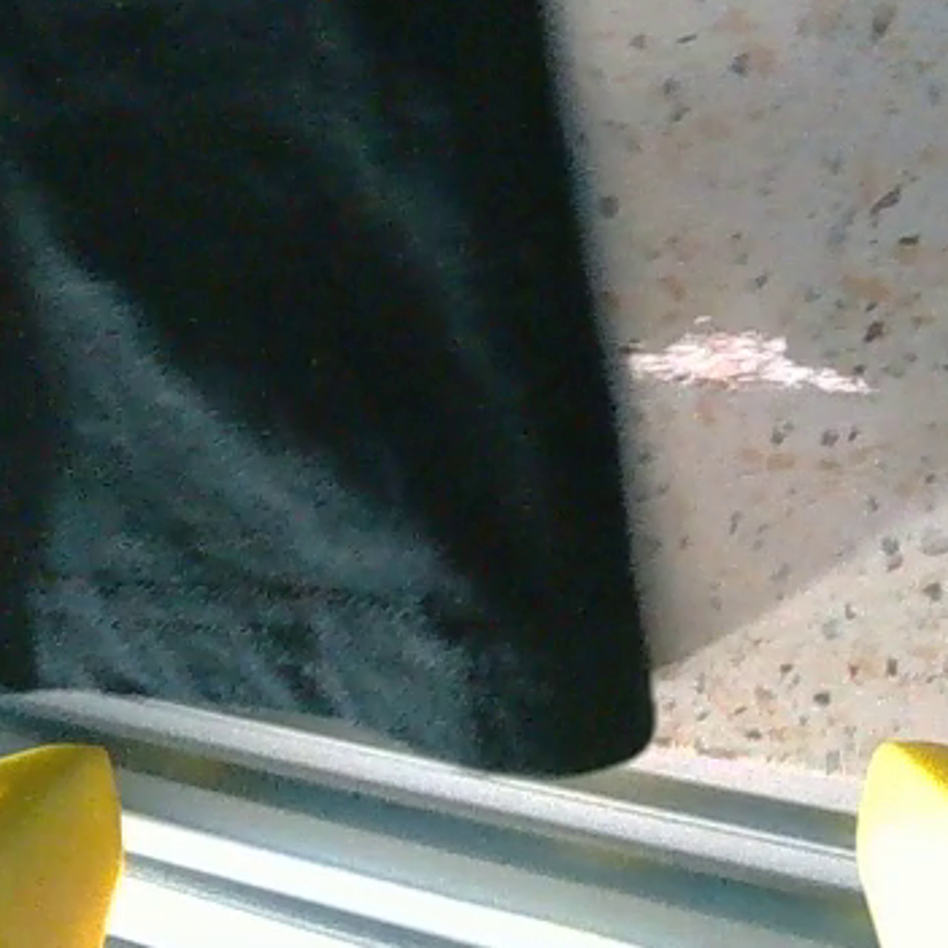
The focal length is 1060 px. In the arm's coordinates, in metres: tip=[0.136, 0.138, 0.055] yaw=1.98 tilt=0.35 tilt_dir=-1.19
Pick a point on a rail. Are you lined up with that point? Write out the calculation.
Rail: pixel (417, 827)
Spot straight below the gripper: (597, 560)
Gap right in the image ~ -0.032 m
Gap up in the image ~ -0.072 m
Image right, in the arm's axes = (cos(yaw), sin(yaw)) = (cos(1.98), sin(1.98)) = (-0.398, 0.917)
Image up, in the arm's axes = (-sin(yaw), cos(yaw)) = (-0.917, -0.398)
Move = gap right * image right + gap up * image up = -0.032 * (-0.398, 0.917) + (-0.072) * (-0.917, -0.398) = (0.079, -0.001) m
Goal = tip + move = (0.136, 0.138) + (0.079, -0.001) = (0.215, 0.137) m
Length of the move = sqrt(0.079**2 + (-0.001)**2) = 0.079 m
Lined up (within 0.02 m)? 0.079 >= 0.02, so no
